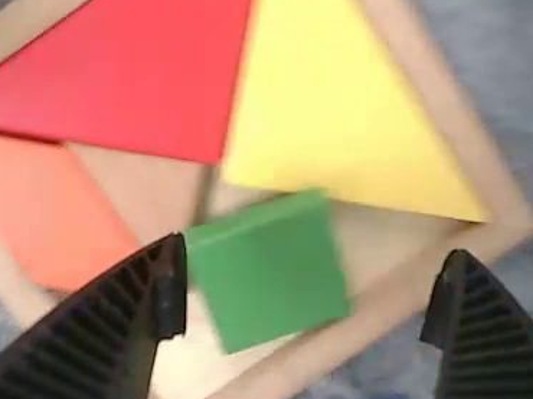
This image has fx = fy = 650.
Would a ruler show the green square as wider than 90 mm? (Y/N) N
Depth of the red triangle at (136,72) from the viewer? 156 mm
